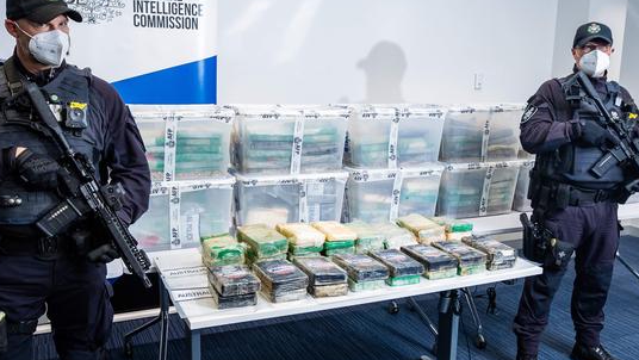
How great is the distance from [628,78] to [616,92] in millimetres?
2760

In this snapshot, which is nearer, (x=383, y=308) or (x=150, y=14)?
(x=150, y=14)

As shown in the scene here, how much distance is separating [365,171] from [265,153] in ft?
1.81

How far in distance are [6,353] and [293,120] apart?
1592 mm

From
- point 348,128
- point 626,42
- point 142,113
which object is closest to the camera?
point 142,113

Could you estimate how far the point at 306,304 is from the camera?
2011 millimetres

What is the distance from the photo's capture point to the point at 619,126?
271cm

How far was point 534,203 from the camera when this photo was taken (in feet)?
9.58

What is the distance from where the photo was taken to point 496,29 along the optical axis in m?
4.52

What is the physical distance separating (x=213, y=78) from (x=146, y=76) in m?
0.38

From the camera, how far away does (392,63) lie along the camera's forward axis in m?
4.13

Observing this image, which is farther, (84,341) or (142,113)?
(142,113)

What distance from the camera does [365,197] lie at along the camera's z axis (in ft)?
10.1

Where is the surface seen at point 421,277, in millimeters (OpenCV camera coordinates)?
(409, 390, 2282)

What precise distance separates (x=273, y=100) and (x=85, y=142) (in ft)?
6.46

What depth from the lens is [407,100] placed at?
167 inches

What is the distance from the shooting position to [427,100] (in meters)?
4.33

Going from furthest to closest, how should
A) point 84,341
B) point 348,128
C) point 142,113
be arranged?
point 348,128 → point 142,113 → point 84,341

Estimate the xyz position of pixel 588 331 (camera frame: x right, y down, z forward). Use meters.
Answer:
(1.42, 0.80, 3.00)

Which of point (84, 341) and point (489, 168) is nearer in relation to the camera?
point (84, 341)

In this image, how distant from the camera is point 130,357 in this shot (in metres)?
2.97

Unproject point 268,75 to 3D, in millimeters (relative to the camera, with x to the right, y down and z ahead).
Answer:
(-332, -681, 3721)

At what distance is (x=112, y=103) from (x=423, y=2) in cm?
281
